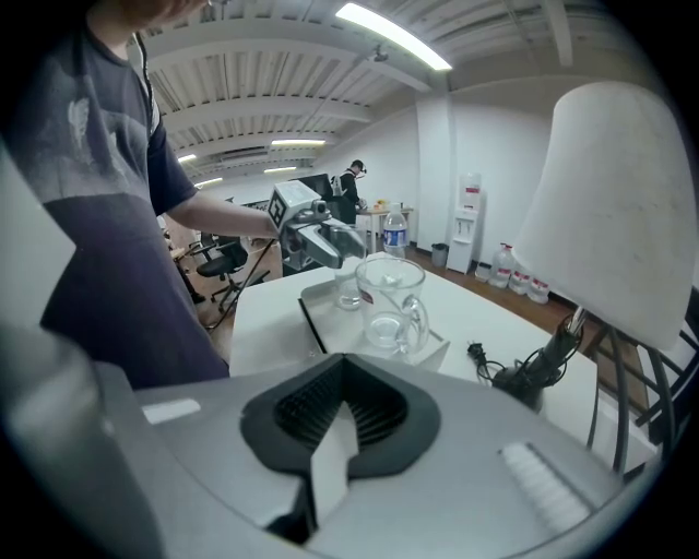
Depth difference? the spot at <453, 271> vs. the spot at <395, 288>. In centimetres, please. Roughly is fine.
around 196 centimeters
What's the 3D distance the spot at <287, 238> to the spot at <489, 188> in centimetres? Roughly is fine.
around 258 centimeters
Who's closer to the camera, the spot at <287, 238> or the spot at <489, 188>?
the spot at <287, 238>
how far away is the spot at <224, 165> from the camera in this shot
In centimetres, please. Roughly is fine.
around 372 centimeters
how far the spot at <453, 271> from the spot at <224, 165>
In centimetres, please. Roughly is fine.
around 634 centimeters
Work out how far the spot at <270, 187> is from the camera's viewpoint. In centimetres, please. Roughly is fine.
around 479 centimeters
From the camera, how far is the spot at <303, 235> in centimetres? Roughly is fine.
around 26 centimeters
